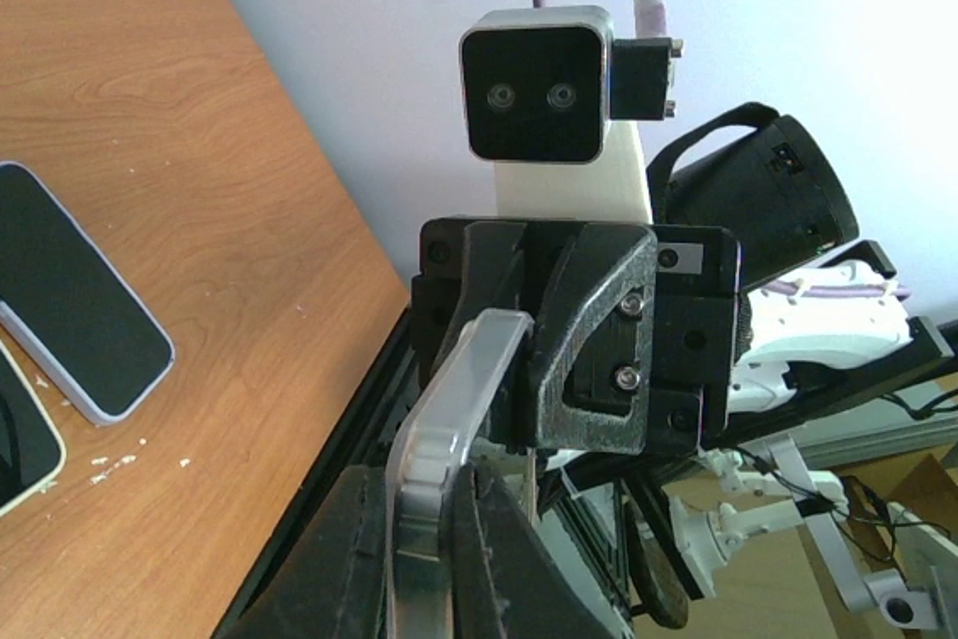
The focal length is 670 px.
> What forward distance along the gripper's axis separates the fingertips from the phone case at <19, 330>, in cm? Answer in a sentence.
To be level with the phone case at <19, 330>, the gripper must still advance 22 centimeters.
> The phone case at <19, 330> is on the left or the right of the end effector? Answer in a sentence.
To center on the phone case at <19, 330>, the arm must translate left.
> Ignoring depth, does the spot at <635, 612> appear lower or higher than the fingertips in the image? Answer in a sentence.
The spot at <635, 612> is lower in the image.
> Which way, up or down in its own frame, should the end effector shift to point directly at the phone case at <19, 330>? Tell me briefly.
The gripper should go down.
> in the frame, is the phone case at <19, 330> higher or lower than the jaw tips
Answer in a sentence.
The phone case at <19, 330> is higher in the frame.
